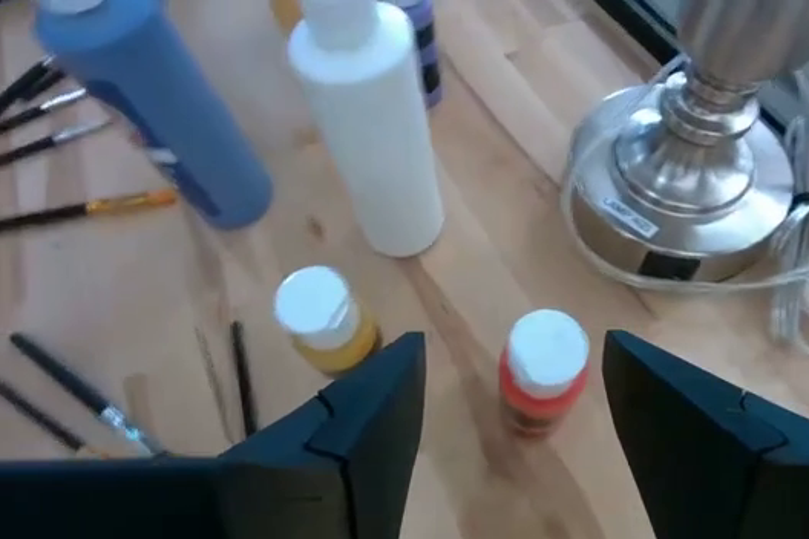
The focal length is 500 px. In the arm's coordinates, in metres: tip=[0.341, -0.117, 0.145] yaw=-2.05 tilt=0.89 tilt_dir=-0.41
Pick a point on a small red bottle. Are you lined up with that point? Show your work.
Small red bottle: pixel (544, 359)
Where the gripper would land if lowered straight down: (527, 468)
Error right in the picture ≈ 0.007 m
Error up in the picture ≈ 0.019 m
Picture right, in the arm's axes = (cos(yaw), sin(yaw)) = (cos(-2.05), sin(-2.05)) = (-0.461, -0.887)
Picture up, in the arm's axes = (-sin(yaw), cos(yaw)) = (0.887, -0.461)
Move = error right × picture right + error up × picture up = 0.007 × (-0.461, -0.887) + 0.019 × (0.887, -0.461) = (0.014, -0.015) m
Goal = tip + move = (0.341, -0.117) + (0.014, -0.015) = (0.355, -0.132) m
Length of the move = √(0.014² + (-0.015)²) = 0.021 m
Lined up (within 0.02 m)? 0.021 ≥ 0.02, so no
